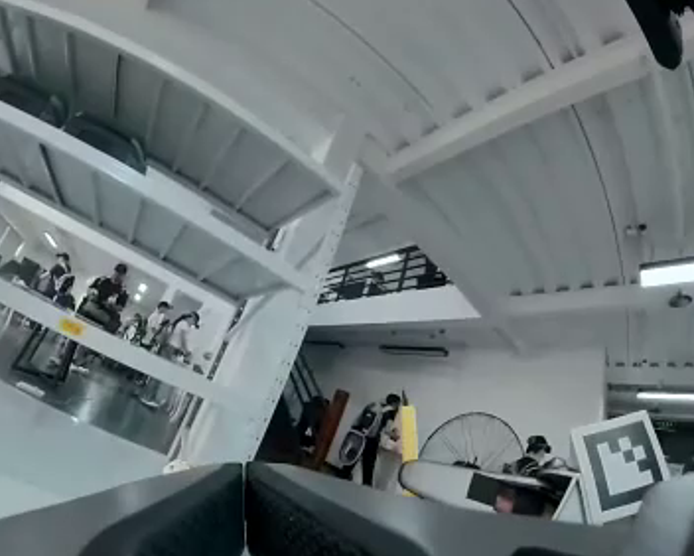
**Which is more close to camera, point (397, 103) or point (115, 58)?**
point (115, 58)

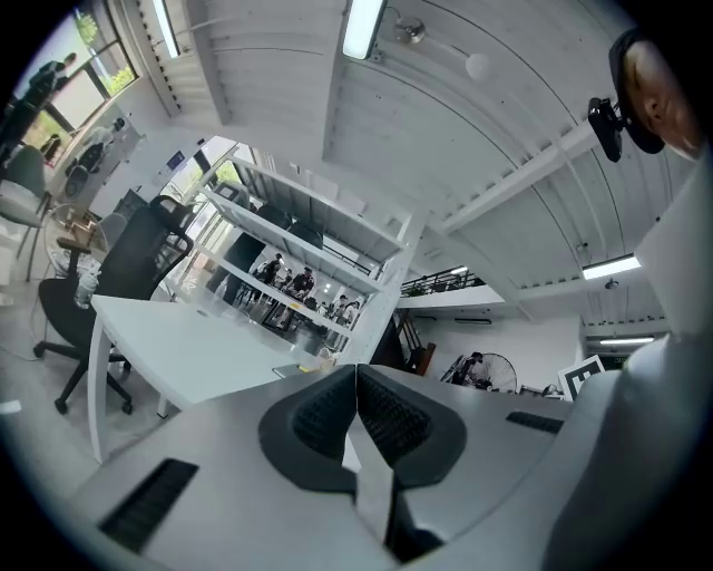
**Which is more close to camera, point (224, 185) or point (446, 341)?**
point (224, 185)

